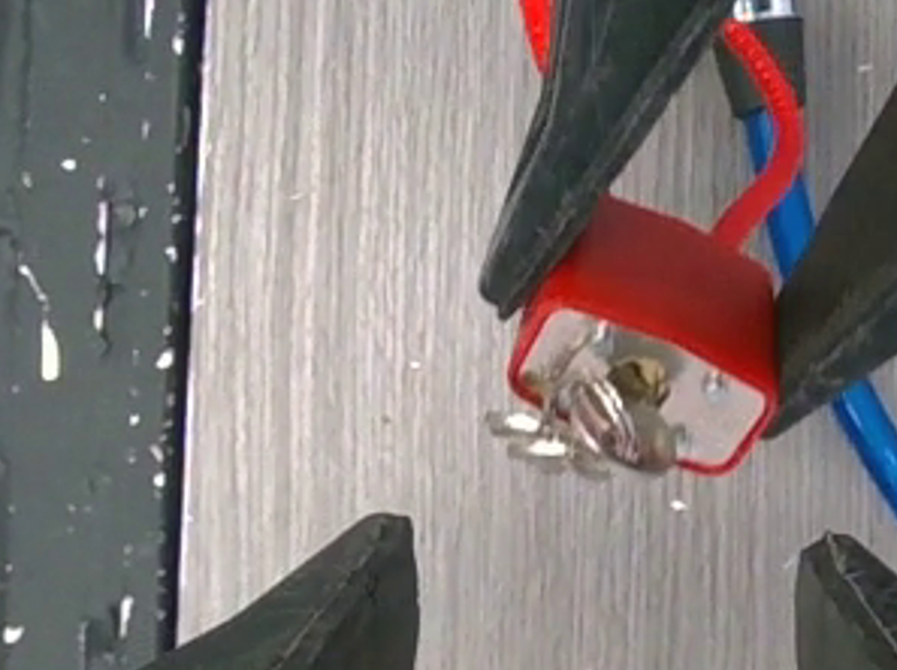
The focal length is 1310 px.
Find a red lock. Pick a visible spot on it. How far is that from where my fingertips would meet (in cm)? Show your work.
Where the fingertips would meet: pixel (602, 556), depth ≈ 14.9 cm
Red lock: pixel (644, 336), depth ≈ 16.4 cm
Ahead = object depth - fingertip depth = 16.4 - 14.9 = 1.5 cm
Right of the fingertips ≈ 0.5 cm
Down from the fingertips ≈ -2.6 cm
Total distance = √(ahead² + right² + down²) = √(1.5² + 0.5² + (-2.6)²) = 3.0 cm
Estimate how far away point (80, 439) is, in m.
0.335
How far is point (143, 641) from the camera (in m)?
0.335
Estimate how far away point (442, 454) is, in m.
0.342
